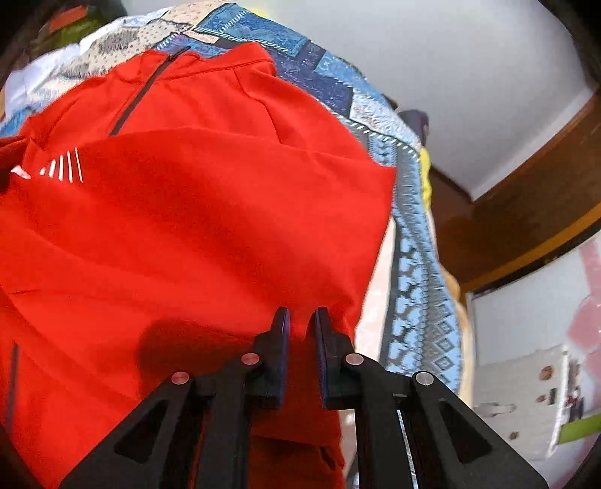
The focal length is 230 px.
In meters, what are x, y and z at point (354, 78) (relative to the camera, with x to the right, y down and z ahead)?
(0.113, -0.384, 0.391)

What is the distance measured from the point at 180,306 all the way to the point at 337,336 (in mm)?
80

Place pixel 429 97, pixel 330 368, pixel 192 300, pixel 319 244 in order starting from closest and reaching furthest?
pixel 330 368, pixel 192 300, pixel 319 244, pixel 429 97

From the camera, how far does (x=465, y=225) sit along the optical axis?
4.877 ft

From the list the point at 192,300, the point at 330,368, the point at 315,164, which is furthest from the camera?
the point at 315,164

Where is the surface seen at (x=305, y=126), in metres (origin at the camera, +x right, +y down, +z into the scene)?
(0.002, -0.104, 0.170)

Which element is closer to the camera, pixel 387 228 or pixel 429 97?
pixel 387 228

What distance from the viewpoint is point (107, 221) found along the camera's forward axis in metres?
0.101

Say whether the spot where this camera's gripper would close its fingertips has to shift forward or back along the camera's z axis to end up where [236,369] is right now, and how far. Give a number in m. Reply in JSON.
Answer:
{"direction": "back", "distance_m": 0.059}

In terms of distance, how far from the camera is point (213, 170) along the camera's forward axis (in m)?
0.120

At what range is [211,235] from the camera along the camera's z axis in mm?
120

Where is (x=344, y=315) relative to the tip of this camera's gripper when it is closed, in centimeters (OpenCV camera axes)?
(2.3, 0.0, 0.1)

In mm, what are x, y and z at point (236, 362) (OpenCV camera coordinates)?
(-24, 38, 73)

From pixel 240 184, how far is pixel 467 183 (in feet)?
7.033

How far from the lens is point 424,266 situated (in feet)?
0.553

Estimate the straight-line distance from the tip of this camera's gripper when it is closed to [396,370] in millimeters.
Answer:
72

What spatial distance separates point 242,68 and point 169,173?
14.4 cm

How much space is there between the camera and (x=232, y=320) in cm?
11.3

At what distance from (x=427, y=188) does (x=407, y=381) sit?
12.25 inches

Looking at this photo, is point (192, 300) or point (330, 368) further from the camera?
point (192, 300)

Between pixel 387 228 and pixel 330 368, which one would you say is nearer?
pixel 330 368

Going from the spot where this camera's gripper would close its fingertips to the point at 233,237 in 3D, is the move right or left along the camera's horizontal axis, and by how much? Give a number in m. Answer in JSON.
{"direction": "left", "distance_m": 0.038}

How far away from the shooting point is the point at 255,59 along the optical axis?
0.171 meters

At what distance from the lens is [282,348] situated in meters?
0.086

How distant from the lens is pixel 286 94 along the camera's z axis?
174 millimetres

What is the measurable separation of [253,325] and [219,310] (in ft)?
0.064

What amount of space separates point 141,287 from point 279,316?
80 mm
